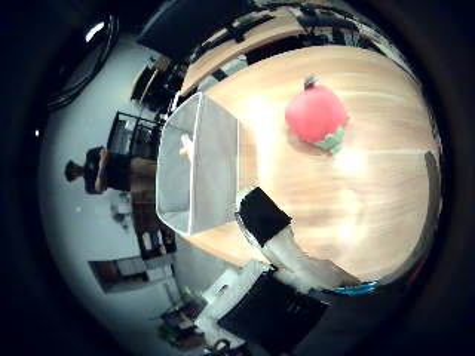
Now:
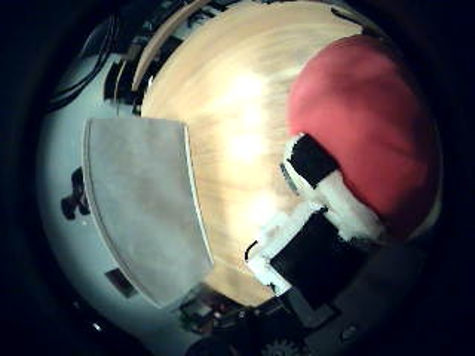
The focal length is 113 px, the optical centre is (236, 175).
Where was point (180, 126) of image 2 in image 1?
[236, 121]
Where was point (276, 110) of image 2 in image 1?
[284, 116]
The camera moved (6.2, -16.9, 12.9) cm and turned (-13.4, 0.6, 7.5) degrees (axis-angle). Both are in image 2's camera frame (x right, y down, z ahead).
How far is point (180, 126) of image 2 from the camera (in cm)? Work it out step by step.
In image 1: (236, 121)
Lens distortion: too large to triangulate
Depth by eye ≈ 16.5 cm
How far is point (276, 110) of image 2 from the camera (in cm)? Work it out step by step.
In image 1: (284, 116)
Lens distortion: too large to triangulate
Depth by eye ≈ 9.5 cm
